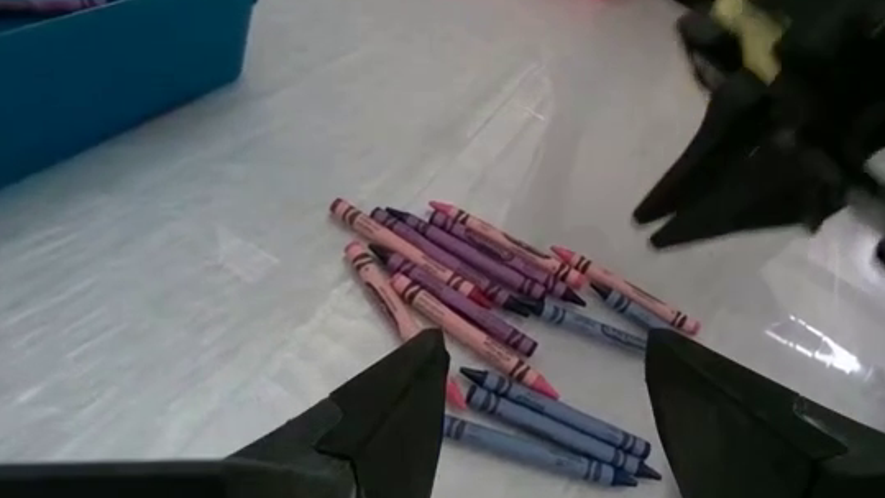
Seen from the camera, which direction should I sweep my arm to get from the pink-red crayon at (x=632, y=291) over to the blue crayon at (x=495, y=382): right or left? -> left
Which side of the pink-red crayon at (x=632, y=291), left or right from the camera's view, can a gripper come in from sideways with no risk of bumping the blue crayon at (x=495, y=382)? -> right
